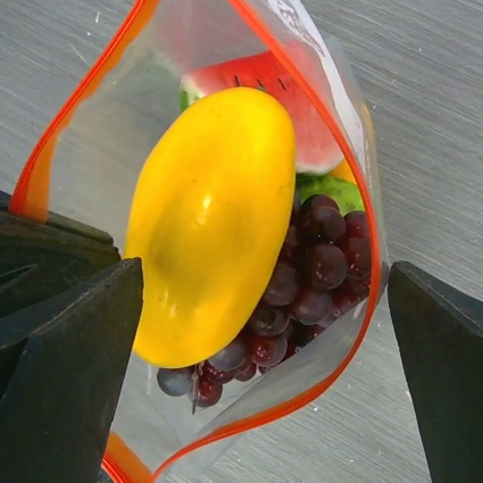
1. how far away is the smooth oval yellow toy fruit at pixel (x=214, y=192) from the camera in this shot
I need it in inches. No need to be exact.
6 inches.
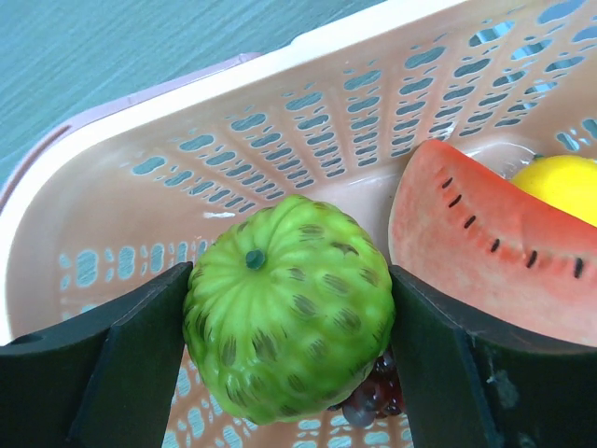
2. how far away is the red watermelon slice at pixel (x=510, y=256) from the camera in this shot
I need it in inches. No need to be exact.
7 inches.
